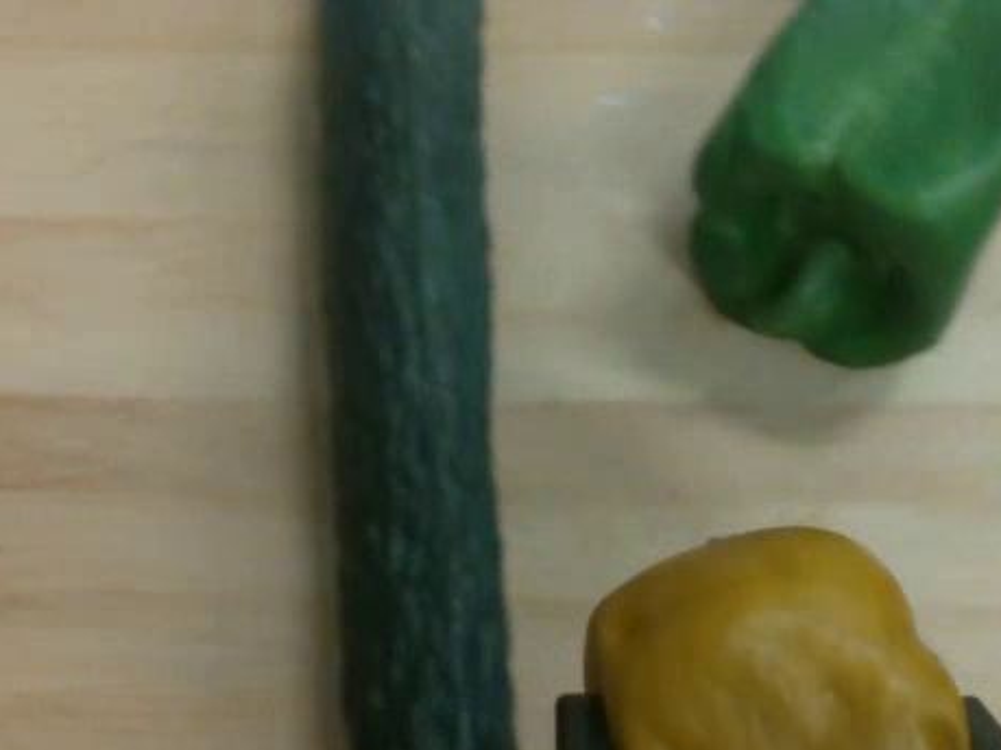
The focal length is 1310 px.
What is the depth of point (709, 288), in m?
0.302
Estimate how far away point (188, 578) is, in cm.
29.8
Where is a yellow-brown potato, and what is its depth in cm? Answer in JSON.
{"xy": [786, 729], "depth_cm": 15.5}
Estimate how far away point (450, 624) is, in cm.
26.5
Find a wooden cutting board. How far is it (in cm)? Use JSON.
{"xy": [99, 502], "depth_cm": 30.3}
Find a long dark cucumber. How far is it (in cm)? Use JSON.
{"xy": [413, 415], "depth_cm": 27.5}
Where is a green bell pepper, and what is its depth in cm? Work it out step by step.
Position in the image: (882, 166)
Endpoints: (748, 72), (1000, 216)
Size in the image = √((1000 − 748)² + (216 − 72)²) = 290 px
Actual size ≈ 5.7 cm
Depth = focal length × actual size / size in the image = 1310 × 5.7 / 290 = 25.7 cm
